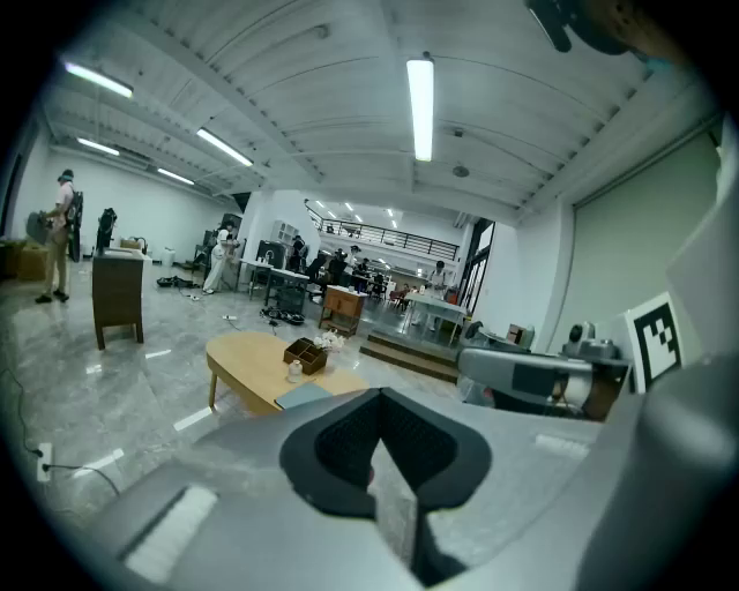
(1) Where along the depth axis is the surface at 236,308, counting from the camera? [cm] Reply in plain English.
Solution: Roughly 240 centimeters from the viewpoint.
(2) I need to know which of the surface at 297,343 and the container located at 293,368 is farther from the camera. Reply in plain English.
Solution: The surface at 297,343 lies farther out.
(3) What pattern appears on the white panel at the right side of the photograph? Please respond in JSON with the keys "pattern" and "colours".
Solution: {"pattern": "square fiducial marker made of blocks", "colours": ["black", "white"]}
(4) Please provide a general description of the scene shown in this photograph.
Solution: The photograph shows a spacious indoor workspace with white walls, a pale ceiling with strip lights and a shiny grey floor. Several people are standing among tables and equipment, and a railing is visible on an upper level in the background. A robotic gripper occupies the foreground, with a light wooden table just beyond it.
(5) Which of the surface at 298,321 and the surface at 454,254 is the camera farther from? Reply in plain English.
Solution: The farther one is the surface at 454,254.
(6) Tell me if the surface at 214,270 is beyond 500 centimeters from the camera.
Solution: No.
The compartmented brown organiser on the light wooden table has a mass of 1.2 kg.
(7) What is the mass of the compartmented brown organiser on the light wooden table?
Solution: The compartmented brown organiser has a mass of 1.2 kg.
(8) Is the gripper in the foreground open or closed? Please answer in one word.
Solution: Closed
